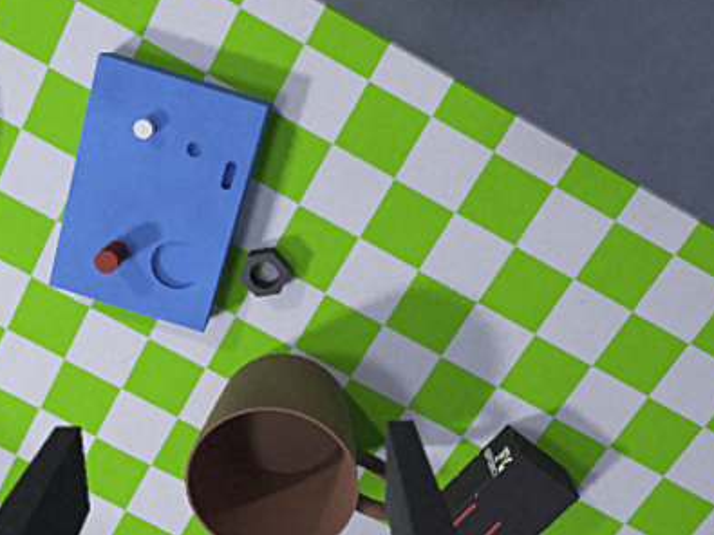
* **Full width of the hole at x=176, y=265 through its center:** 3 cm
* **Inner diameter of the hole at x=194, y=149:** 1 cm
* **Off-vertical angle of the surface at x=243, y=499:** 4°
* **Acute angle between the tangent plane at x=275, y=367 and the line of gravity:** 5°
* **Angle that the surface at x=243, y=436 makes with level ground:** 0°
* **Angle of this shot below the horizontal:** 72°
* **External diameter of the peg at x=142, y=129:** 1 cm
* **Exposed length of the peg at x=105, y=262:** 2 cm
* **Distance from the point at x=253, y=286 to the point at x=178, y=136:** 10 cm
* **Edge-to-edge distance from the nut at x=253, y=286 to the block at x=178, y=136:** 1 cm
